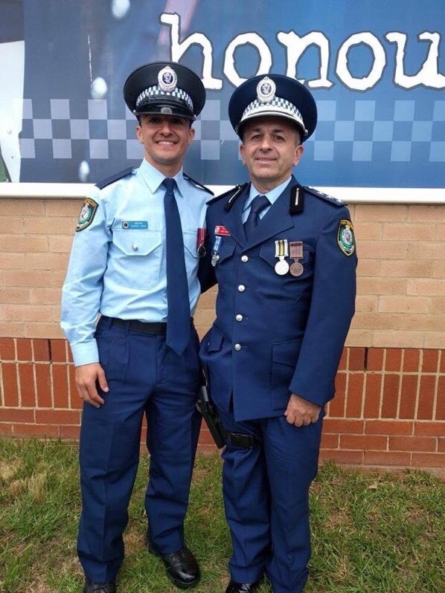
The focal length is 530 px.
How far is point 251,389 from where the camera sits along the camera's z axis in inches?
77.2

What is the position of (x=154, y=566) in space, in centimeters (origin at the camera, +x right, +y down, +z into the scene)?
(-30, 118, 233)

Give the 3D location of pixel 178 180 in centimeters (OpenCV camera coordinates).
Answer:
(-18, -46, 211)

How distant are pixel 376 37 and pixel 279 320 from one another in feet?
5.62

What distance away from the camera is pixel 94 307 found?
2041 millimetres

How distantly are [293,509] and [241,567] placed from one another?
376mm

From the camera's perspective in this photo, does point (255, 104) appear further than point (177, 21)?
No

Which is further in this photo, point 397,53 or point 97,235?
point 397,53

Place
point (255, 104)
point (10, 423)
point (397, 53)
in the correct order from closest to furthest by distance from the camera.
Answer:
point (255, 104), point (397, 53), point (10, 423)

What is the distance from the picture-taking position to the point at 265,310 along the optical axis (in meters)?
1.92

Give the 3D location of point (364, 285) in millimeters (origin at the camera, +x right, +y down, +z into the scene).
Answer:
(785, -60, 2945)

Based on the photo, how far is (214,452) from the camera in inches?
127

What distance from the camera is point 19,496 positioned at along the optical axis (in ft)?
9.03

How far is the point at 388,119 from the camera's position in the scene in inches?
109

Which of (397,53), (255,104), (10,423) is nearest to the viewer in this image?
(255,104)

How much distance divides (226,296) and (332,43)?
1.57 m

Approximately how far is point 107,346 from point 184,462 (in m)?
0.60

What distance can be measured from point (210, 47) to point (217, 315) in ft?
4.94

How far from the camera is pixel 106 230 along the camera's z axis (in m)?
2.02

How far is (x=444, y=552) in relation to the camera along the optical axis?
7.94 ft

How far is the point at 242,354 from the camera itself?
6.43 feet

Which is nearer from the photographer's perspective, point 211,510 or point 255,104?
point 255,104

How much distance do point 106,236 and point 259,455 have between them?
1039mm
